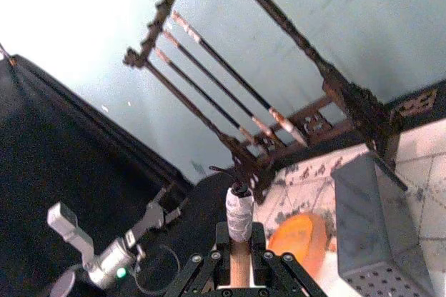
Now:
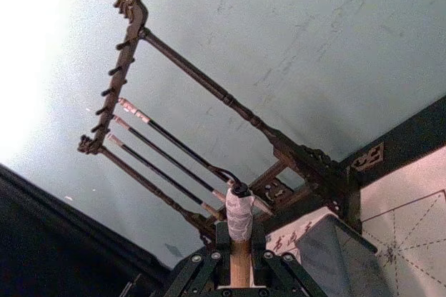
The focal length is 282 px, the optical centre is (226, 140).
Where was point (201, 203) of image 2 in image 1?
[238, 127]
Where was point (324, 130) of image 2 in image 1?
[375, 69]
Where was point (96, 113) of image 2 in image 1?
[147, 26]
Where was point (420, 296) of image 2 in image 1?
[441, 230]
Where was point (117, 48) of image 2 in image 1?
out of view
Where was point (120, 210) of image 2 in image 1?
[153, 125]
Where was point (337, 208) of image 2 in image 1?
[374, 147]
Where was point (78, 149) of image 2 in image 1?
[123, 61]
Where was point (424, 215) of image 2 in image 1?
out of view
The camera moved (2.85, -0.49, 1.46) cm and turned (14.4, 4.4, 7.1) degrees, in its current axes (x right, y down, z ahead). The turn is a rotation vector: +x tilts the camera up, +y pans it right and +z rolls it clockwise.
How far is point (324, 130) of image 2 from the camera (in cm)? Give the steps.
Same point in image 1: (375, 69)
Lens distortion: small
With the camera's turn undone = (375, 69) rotated by (-14.4, -4.4, -7.1) degrees = (339, 127)
Parallax in x = 339 - 324 = 15 px
Pixels from centre = 339 - 226 = 113 px
Depth = (focal length * move right - pixels from centre * move ahead) / parallax = (282 * 2.85 - 113 * 1.46) / 15 = (803.7 - 164.98) / 15 = 638.72 / 15 = 42.6 cm
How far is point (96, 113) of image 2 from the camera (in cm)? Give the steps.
Same point in image 1: (147, 26)
Lens distortion: small
With the camera's turn undone = (147, 26) rotated by (-14.4, -4.4, -7.1) degrees = (120, 112)
Parallax in x = 120 - 96 = 24 px
Pixels from centre = 120 - 226 = -106 px
Depth = (focal length * move right - pixels from centre * move ahead) / parallax = (282 * 2.85 - (-106) * 1.46) / 24 = (803.7 - (-154.76)) / 24 = 958.46 / 24 = 39.9 cm
